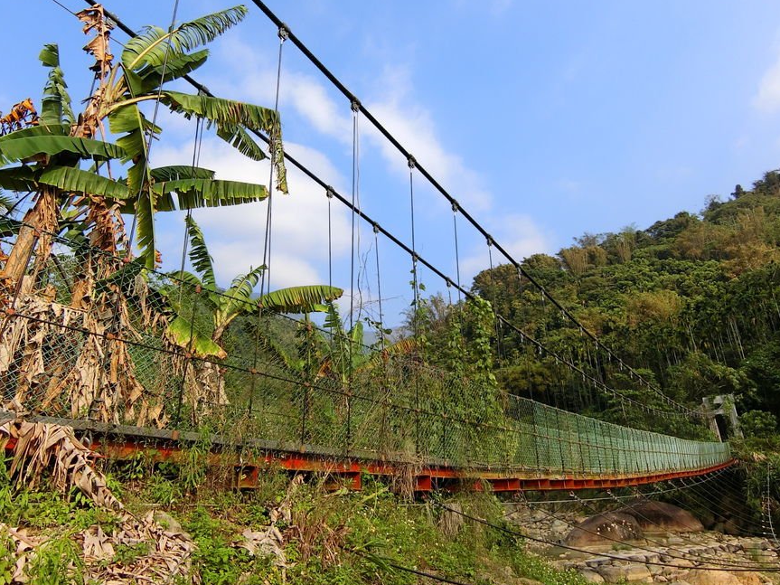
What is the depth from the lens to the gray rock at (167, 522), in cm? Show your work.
Opposite edges: (156, 510), (184, 534)
Physical size across the line of sight ~ 16.0 cm
Size in the image = sqrt((184 - 156)**2 + (534 - 510)**2) = 37 px
Focal length ~ 590 px
Distance = focal length * physical size / size in the image = 590 * 16.0 / 37 = 255.1 cm
